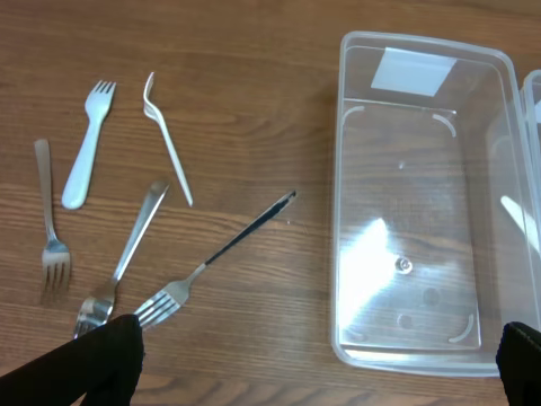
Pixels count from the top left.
Q: After going 40 centimetres forward, am I still short of the metal fork at pixel (x=169, y=299)?
A: no
Q: After going 80 centimetres forward, am I still short of the thin white plastic fork at pixel (x=152, y=112)?
A: no
Q: Determine the left-right offset of the thin white plastic fork at pixel (x=152, y=112) from the fingertips. (in cm)
A: 19.4 centimetres left
Q: In which direction and by how much should the end effector translate sideways to align with the metal fork at pixel (x=169, y=299)? (in cm)
A: 14.7 centimetres left
